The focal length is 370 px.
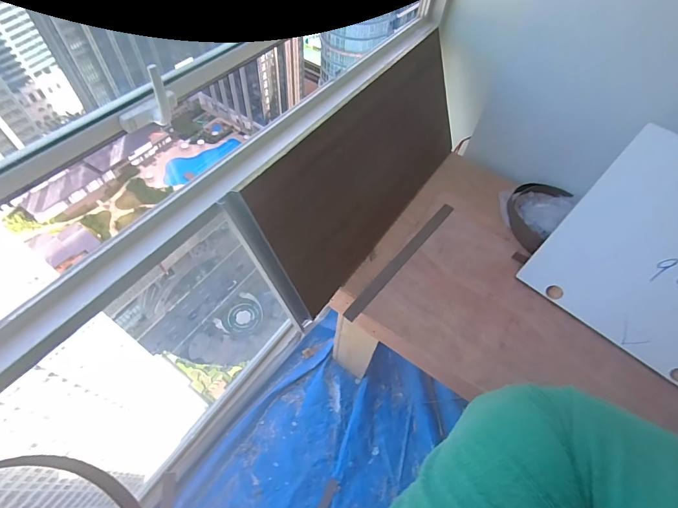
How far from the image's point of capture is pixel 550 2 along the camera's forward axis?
910 mm

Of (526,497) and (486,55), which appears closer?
(526,497)

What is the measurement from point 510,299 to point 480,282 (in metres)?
0.075

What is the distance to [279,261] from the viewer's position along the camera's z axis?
0.689 metres

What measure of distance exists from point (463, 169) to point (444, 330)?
0.552 metres

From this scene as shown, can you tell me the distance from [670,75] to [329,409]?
128.7 cm

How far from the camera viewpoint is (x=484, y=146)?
1213 millimetres

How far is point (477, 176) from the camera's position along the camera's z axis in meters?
1.114

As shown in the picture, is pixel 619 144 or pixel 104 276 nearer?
pixel 104 276

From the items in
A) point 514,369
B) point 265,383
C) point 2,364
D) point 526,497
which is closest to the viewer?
point 526,497

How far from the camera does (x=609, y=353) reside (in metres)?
0.798

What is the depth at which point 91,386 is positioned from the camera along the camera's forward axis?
130.9 centimetres

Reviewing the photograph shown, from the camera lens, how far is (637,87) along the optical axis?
0.799 metres

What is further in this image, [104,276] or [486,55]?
[486,55]

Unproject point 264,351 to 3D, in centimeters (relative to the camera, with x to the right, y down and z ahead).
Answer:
(-27.5, 36.0, 134.5)

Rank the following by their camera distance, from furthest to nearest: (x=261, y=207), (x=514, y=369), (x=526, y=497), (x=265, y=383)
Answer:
(x=265, y=383), (x=514, y=369), (x=261, y=207), (x=526, y=497)

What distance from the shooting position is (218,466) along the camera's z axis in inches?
46.70

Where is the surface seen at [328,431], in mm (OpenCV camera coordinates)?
(-35, 616, 1268)

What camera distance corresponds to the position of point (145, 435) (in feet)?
4.574

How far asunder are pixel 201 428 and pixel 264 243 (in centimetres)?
88.5

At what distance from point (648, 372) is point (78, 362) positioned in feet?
5.736

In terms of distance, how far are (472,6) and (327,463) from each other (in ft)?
4.781

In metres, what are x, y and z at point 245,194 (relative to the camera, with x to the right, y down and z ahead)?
(-0.153, -0.097, 0.601)
